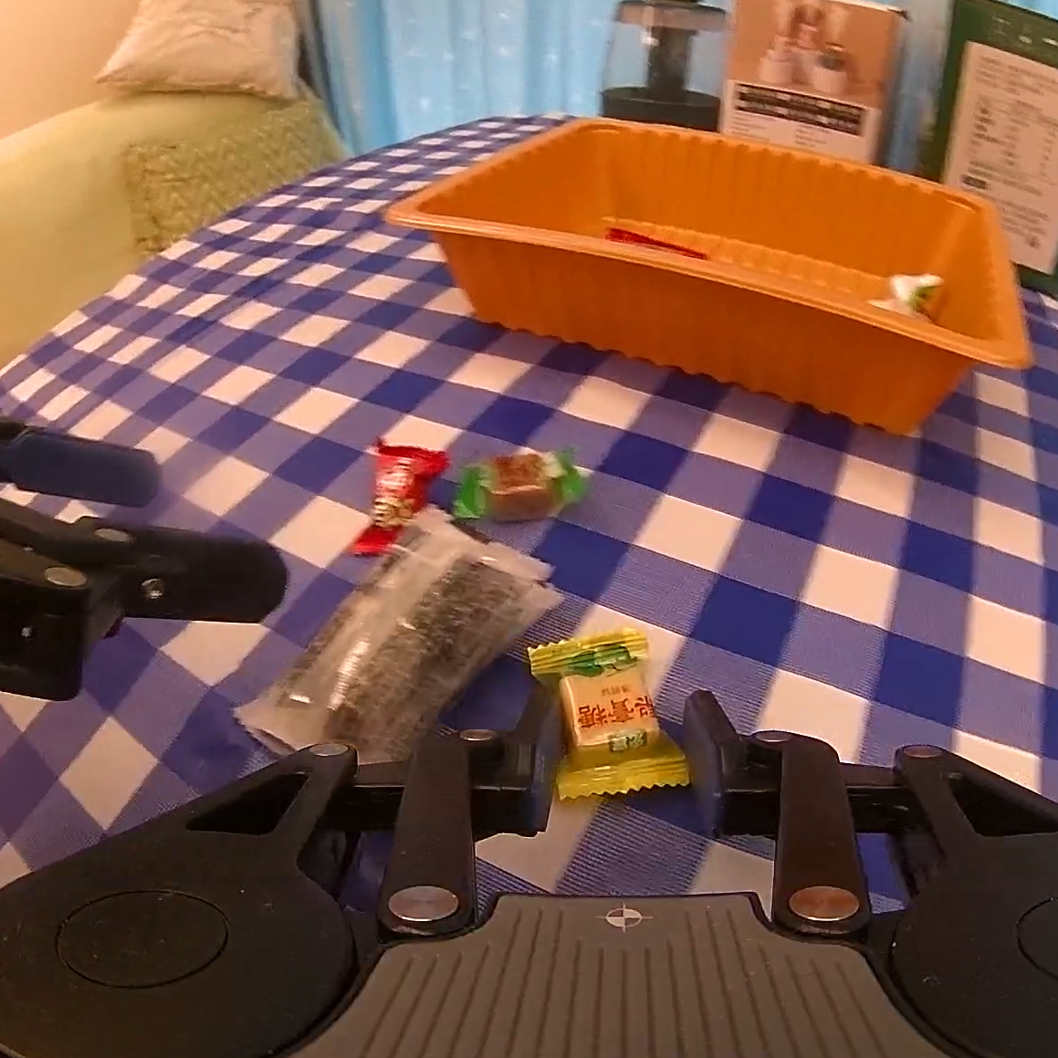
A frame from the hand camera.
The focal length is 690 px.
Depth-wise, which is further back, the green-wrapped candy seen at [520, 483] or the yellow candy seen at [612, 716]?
the green-wrapped candy

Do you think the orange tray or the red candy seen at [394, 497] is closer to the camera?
the red candy

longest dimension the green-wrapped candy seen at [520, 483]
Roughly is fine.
4 centimetres

